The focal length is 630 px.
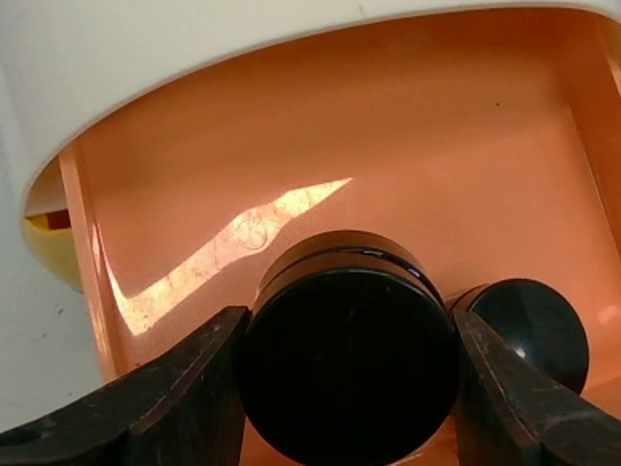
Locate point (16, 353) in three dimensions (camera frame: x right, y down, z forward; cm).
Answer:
(-15.5, 6.4, 34.7)

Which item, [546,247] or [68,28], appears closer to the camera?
[68,28]

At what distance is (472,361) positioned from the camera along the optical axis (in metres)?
0.106

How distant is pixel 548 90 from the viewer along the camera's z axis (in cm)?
23.6

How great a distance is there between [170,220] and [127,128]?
0.031 m

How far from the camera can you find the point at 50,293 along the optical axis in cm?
36.0

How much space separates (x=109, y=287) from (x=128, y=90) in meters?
0.063

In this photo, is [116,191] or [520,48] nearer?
[116,191]

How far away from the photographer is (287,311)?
0.123 metres

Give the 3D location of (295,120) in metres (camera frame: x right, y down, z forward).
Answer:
(-0.005, -0.038, 0.215)

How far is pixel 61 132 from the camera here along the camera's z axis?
16.6 cm

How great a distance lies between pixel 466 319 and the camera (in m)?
0.132

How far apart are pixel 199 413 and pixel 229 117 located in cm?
13.0

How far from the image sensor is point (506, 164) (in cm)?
22.9

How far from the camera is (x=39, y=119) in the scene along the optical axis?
0.566ft

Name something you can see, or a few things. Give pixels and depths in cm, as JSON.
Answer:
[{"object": "small black round jar", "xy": [348, 393], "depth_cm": 12.5}]

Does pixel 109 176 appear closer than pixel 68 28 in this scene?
No

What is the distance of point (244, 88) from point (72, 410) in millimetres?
143
